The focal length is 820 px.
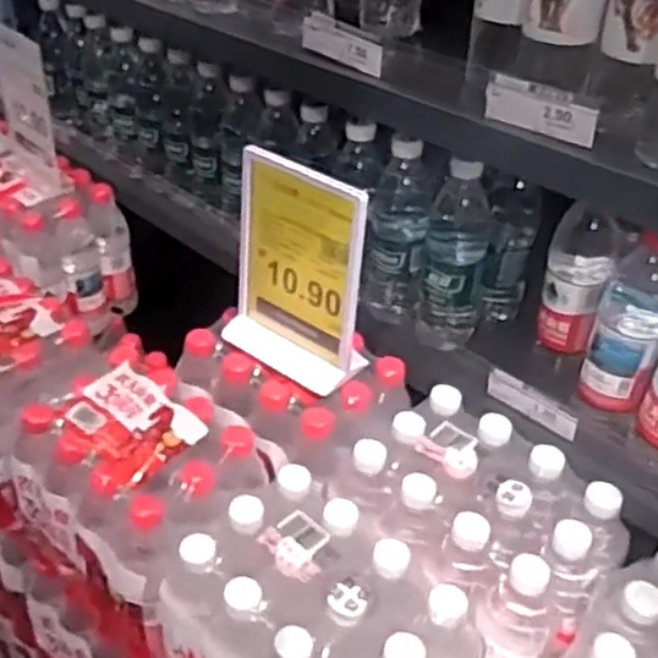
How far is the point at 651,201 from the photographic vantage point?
778 mm

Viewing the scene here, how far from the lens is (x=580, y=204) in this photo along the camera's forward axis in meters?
0.83

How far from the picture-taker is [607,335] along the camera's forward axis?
2.569 feet

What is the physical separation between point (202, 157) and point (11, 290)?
314 mm

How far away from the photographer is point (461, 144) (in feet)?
2.80

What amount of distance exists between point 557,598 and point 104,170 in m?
0.96

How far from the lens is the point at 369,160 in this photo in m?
0.91

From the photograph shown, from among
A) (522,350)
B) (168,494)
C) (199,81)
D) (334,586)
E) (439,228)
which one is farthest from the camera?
(199,81)

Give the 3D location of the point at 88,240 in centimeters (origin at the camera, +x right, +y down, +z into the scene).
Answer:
(-37.5, -13.8, 124.4)

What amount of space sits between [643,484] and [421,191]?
0.37 m

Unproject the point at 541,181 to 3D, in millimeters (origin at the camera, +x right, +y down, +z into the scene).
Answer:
(217, -152, 855)

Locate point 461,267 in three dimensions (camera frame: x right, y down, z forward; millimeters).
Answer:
(141, -67, 887)

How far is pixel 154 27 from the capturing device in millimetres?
1098

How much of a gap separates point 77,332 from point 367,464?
1.302ft

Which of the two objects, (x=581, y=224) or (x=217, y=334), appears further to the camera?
(x=217, y=334)

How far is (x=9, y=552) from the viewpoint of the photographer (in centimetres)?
102.8

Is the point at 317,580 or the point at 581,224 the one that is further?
the point at 581,224

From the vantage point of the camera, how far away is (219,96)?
1045mm

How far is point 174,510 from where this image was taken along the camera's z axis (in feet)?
2.51

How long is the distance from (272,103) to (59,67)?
0.55 m

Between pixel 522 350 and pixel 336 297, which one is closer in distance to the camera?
pixel 336 297

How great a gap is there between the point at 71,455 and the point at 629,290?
564 mm

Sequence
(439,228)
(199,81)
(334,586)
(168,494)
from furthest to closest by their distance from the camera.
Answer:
1. (199,81)
2. (439,228)
3. (168,494)
4. (334,586)
